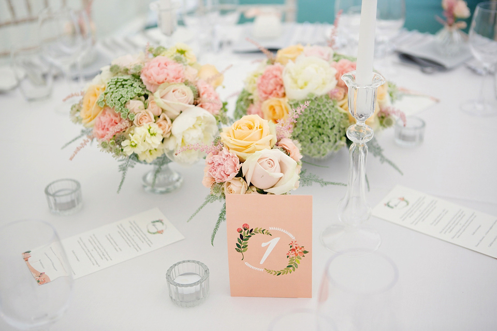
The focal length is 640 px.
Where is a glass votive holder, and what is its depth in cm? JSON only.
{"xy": [188, 283], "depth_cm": 81.0}
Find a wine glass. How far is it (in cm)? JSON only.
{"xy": [64, 42], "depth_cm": 126.3}
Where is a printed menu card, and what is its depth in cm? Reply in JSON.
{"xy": [103, 246], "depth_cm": 91.9}
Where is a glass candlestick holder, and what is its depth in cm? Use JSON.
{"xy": [355, 195], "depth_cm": 88.2}
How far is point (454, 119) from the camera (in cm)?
125.5
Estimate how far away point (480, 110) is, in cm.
127.7
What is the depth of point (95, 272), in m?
0.875
